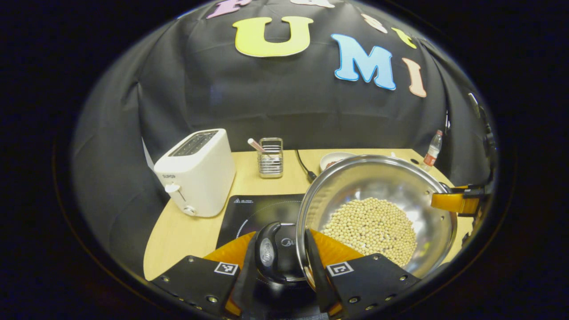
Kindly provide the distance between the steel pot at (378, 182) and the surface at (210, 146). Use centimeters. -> 36.8cm
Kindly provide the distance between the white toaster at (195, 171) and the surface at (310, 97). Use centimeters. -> 53.3cm
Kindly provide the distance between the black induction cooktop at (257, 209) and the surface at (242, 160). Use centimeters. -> 33.2cm
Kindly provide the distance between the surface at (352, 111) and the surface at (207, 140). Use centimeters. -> 62.4cm
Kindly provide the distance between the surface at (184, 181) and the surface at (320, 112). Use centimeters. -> 58.7cm
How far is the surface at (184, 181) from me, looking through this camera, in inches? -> 8.6in
